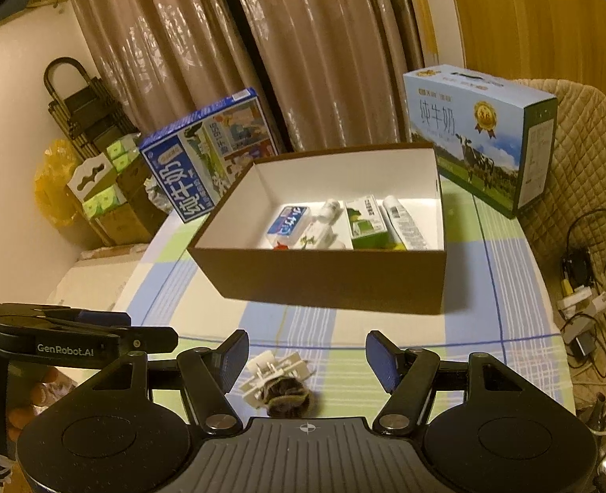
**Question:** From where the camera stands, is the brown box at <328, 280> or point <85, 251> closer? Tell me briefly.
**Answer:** That's the brown box at <328, 280>.

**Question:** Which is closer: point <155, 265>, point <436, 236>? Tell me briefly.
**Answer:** Point <436, 236> sits closer.

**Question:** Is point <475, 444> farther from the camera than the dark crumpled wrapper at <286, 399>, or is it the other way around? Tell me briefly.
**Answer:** The dark crumpled wrapper at <286, 399> is farther.

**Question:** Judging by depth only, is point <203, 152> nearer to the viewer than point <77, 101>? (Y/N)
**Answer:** Y

